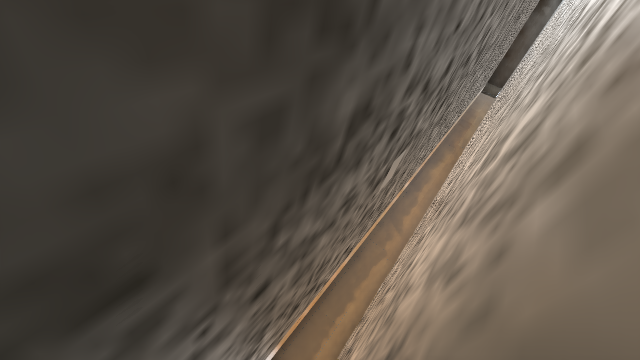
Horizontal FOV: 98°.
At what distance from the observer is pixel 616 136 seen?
98mm

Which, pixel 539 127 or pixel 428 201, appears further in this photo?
pixel 428 201

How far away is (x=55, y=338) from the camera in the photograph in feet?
0.33

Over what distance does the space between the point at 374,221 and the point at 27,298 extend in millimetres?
830

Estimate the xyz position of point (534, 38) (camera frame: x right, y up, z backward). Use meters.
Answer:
(1.527, 1.007, -1.982)

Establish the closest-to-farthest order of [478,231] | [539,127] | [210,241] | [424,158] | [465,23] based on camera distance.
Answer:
[210,241] → [478,231] → [539,127] → [465,23] → [424,158]

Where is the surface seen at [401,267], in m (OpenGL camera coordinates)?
(0.169, -0.181, -0.576)

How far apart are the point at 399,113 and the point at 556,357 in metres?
0.31

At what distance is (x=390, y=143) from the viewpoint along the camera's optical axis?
0.40 meters

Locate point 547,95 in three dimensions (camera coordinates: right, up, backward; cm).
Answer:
(21.7, 8.0, -26.5)

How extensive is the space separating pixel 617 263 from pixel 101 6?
0.422 ft

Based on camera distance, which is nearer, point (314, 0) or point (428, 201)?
point (314, 0)

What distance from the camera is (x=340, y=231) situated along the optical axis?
465 mm

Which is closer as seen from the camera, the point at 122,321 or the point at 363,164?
the point at 122,321

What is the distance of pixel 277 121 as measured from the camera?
140 millimetres

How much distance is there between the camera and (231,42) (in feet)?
0.30

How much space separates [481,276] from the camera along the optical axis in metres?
0.14

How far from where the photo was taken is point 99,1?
0.06 m

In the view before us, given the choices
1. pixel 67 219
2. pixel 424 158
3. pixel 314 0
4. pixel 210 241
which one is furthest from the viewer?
pixel 424 158

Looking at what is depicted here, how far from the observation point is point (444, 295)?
0.17 m

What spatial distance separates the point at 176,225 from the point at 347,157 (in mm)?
178

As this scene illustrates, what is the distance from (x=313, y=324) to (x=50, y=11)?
30.62 inches

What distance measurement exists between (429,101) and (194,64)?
46.6cm
